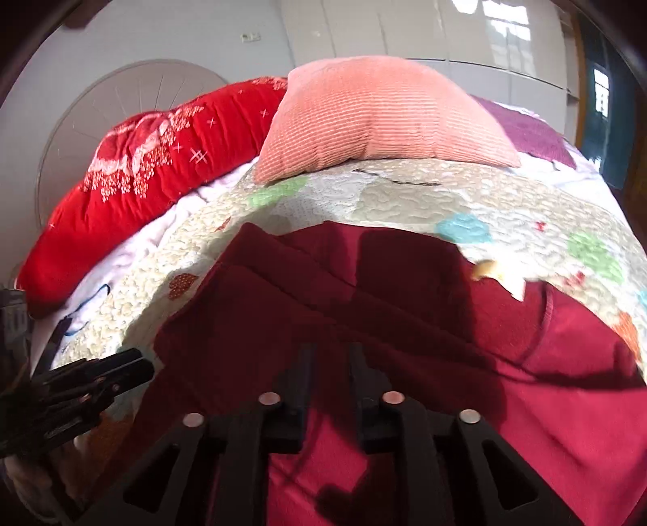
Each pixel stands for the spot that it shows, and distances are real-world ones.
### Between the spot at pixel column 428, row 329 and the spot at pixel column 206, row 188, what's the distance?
Looks like 51.9 centimetres.

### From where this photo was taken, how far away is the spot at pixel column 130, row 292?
About 27.0 centimetres.

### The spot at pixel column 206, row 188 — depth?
It's roughly 47.1 centimetres from the lens.

